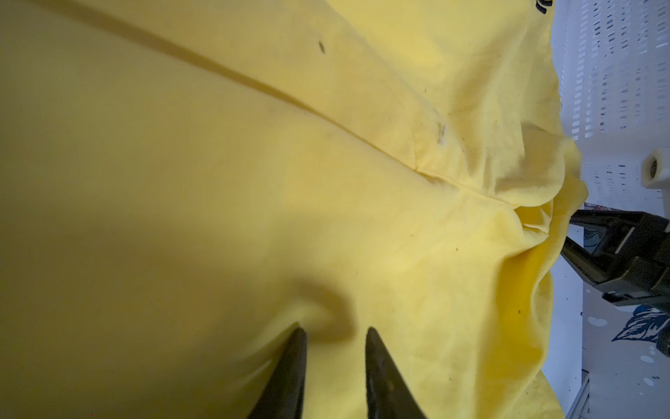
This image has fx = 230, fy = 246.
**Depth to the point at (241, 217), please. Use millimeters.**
About 79 millimeters from the camera.

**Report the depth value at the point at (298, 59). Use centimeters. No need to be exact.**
That's 8 centimeters.

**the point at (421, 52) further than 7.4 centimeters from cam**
yes

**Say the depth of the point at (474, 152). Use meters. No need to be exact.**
The camera is 0.14 meters from the point at (474, 152).

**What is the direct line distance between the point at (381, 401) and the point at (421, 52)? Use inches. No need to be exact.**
6 inches

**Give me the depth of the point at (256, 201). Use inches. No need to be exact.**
It's 3 inches away.

